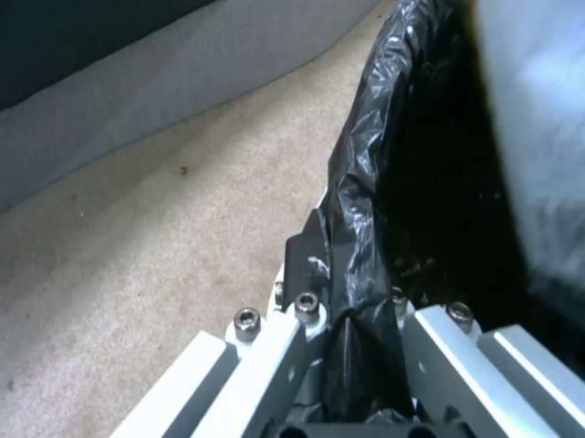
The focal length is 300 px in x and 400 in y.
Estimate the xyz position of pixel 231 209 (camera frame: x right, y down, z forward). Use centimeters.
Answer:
(-10.7, -1.7, 51.8)

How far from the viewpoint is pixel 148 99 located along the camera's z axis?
568mm

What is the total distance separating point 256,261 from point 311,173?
0.169 m

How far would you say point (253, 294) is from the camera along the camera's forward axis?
450mm

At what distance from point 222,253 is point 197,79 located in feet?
0.955

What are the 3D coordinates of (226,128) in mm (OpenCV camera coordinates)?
(-139, -149, 623)

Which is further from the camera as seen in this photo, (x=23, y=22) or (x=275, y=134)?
(x=275, y=134)

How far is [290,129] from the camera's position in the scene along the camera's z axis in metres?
0.611

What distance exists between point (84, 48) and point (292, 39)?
0.407m

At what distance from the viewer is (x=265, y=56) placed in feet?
2.127

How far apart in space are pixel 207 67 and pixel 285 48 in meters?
0.182

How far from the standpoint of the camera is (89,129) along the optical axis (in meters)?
0.538

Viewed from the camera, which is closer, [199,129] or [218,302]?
[218,302]

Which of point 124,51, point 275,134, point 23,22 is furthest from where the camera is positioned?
point 275,134

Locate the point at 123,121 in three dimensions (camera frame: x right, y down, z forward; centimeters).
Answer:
(-32.5, -14.6, 56.6)

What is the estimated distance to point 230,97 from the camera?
664mm

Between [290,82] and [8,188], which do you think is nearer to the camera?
[8,188]

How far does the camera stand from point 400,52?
0.396 feet

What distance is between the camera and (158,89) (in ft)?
1.867

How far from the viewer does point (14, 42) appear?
1.185 ft

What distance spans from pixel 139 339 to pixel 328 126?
448mm

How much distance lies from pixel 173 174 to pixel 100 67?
17.4 centimetres

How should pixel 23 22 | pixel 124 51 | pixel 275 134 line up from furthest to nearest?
pixel 275 134, pixel 124 51, pixel 23 22
